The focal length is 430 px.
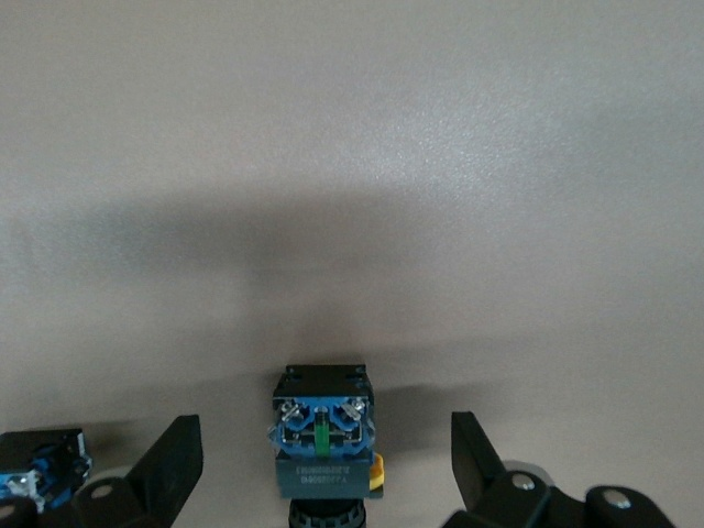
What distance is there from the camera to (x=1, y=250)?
16.1cm

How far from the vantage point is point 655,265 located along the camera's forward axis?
0.162 m

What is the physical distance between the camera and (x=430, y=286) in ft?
0.537

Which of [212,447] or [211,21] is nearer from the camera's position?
[211,21]

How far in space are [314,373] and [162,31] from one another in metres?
0.135

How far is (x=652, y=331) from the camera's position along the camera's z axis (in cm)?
16.7

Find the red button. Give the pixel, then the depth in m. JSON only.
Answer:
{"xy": [321, 451], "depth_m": 0.148}

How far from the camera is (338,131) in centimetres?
15.5

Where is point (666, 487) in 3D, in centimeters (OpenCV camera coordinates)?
(13.1, 9.3, 17.7)

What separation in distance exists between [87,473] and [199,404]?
0.057 metres

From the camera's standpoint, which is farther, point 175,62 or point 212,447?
point 212,447

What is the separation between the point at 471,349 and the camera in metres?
0.168

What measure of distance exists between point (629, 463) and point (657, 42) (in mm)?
164

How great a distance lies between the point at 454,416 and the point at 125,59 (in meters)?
0.170

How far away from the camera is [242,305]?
0.165 metres

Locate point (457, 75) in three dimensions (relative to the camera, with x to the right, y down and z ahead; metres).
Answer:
(0.037, -0.068, 0.152)

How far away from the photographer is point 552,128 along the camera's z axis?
0.507 ft
